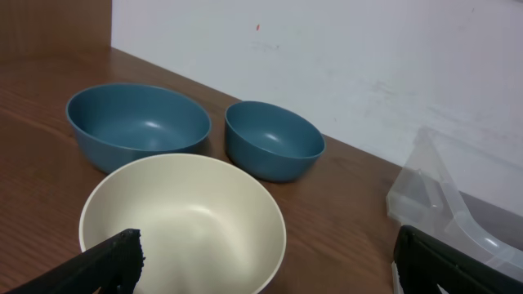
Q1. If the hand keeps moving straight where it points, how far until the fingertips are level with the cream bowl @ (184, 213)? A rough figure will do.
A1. Around 0.16 meters

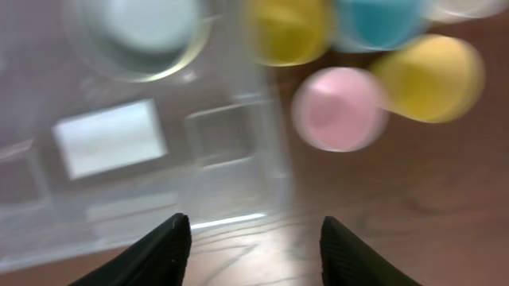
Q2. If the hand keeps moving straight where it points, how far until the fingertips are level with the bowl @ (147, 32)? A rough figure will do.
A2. Around 0.25 meters

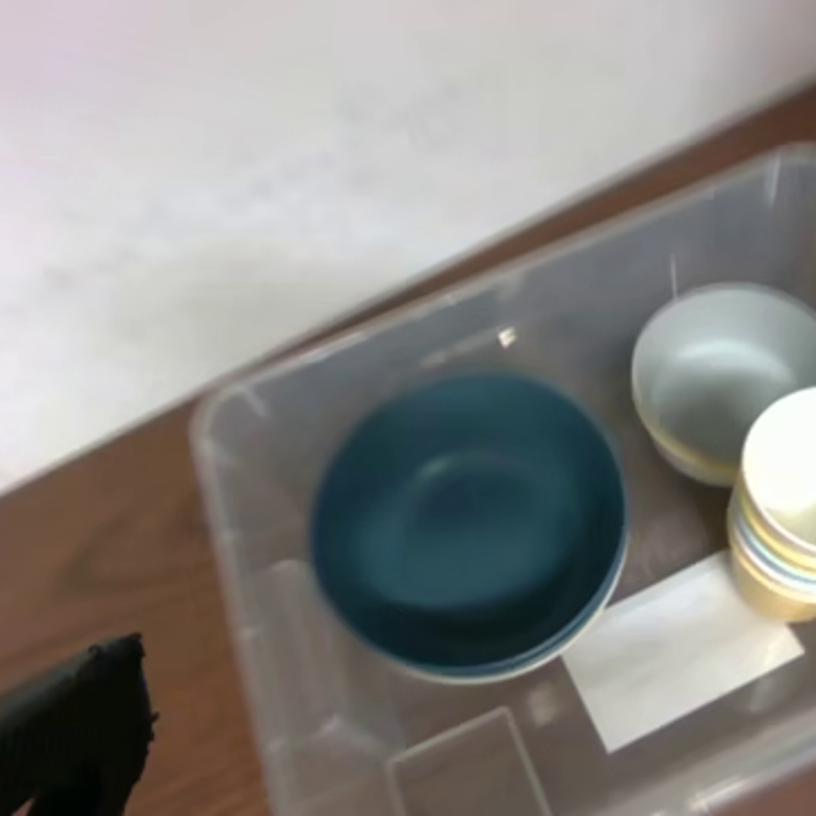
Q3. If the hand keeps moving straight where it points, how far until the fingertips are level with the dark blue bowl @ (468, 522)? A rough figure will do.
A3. Around 0.29 meters

